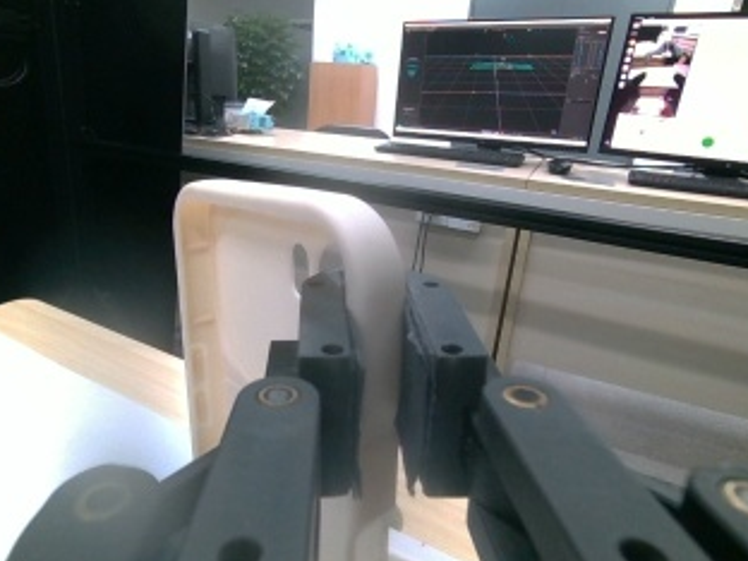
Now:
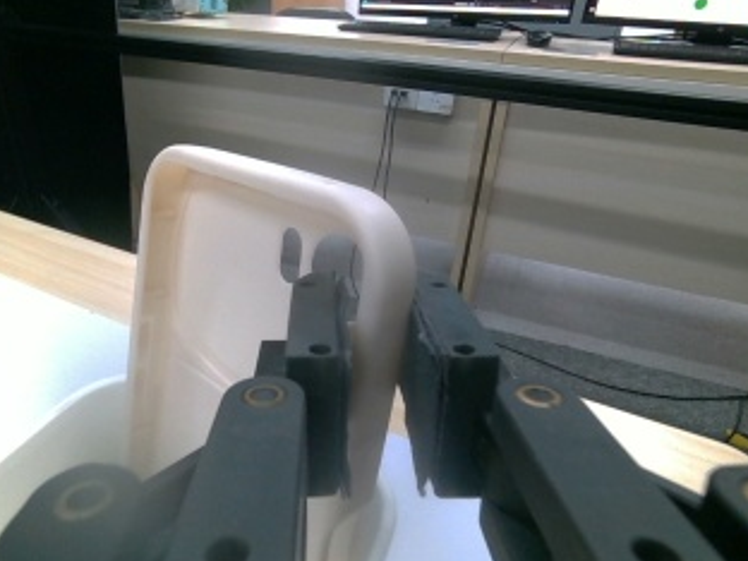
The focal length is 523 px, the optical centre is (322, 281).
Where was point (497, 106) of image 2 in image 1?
[521, 230]
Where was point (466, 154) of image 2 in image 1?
[493, 267]
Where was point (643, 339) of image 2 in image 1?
[674, 455]
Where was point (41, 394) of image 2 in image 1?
hidden
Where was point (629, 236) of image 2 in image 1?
[653, 351]
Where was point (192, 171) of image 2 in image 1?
moved
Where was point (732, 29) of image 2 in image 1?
[739, 166]
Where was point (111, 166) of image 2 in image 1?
[162, 265]
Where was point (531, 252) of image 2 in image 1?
[556, 363]
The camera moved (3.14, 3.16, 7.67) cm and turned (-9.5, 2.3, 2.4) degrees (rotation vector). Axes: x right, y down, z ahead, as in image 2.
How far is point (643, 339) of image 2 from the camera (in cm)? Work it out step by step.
In image 1: (674, 455)
Lens distortion: small
Without the rotation = (674, 455) rotated by (9.5, -2.3, -2.4) degrees = (637, 347)
Disparity in y = 347 − 339 = 8 px, too small to triangulate
Depth by eye ≈ 137.0 cm
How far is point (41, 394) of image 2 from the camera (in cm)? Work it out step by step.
In image 1: hidden, so can't triangulate
Depth by eye ≈ 28.1 cm
